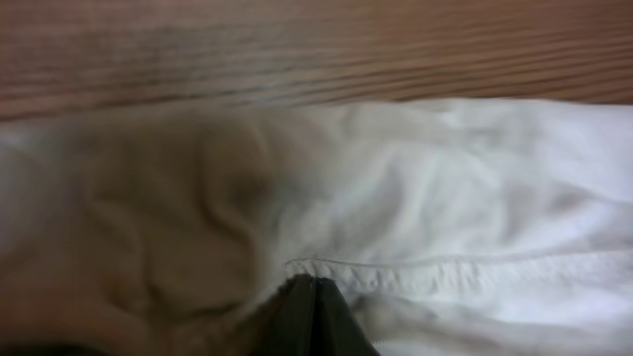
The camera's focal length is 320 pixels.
Prompt: Point (75,48) vs point (493,253): is the first one farther from the camera?
A. Yes B. No
Response: B. No

Prompt: I'd like the distance from the camera to point (339,265).
A. 0.116 m B. 0.755 m C. 0.405 m D. 0.217 m
Response: A. 0.116 m

Prompt: How far away does point (312,112) sit from the point where this was shot?
A. 0.120 m B. 0.056 m
Response: A. 0.120 m

Prompt: Is it the case that point (190,99) lies farther from the camera than point (462,219)?
A. No B. Yes
Response: A. No

Prompt: Tell me the distance from the camera to point (65,109).
A. 0.097 m B. 0.174 m C. 0.054 m
Response: A. 0.097 m

